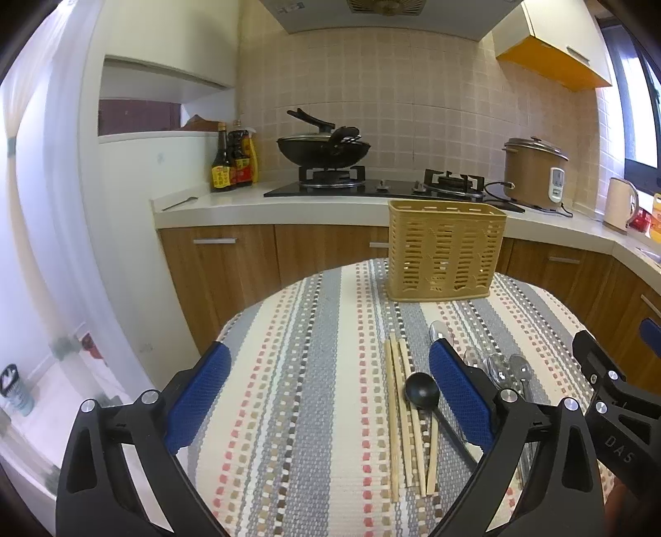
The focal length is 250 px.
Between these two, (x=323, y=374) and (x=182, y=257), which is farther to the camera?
(x=182, y=257)

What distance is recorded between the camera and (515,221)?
46.5 cm

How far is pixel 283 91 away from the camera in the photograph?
35.83 inches

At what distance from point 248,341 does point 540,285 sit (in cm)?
73.5

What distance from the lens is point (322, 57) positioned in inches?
32.07

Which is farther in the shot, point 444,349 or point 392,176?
point 392,176

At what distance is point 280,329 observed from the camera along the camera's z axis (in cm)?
33.9

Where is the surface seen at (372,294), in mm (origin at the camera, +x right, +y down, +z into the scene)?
(67, 34, 406)

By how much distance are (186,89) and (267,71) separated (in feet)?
1.23

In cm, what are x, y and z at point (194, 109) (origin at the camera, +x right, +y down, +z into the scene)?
(-68.7, -83.1, 95.3)

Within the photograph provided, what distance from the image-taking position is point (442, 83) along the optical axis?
2.578 ft

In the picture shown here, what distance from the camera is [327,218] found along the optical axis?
546mm

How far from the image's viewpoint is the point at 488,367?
24.5 cm

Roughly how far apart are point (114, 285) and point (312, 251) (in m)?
0.54

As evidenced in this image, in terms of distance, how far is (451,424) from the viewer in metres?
0.19

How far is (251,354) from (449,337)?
256 mm

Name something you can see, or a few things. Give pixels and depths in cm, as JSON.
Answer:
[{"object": "striped cloth-covered table", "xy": [306, 372], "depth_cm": 27.1}, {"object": "tan slotted utensil basket", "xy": [445, 252], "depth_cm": 33.9}, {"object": "black spoon", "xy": [422, 391], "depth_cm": 21.1}]
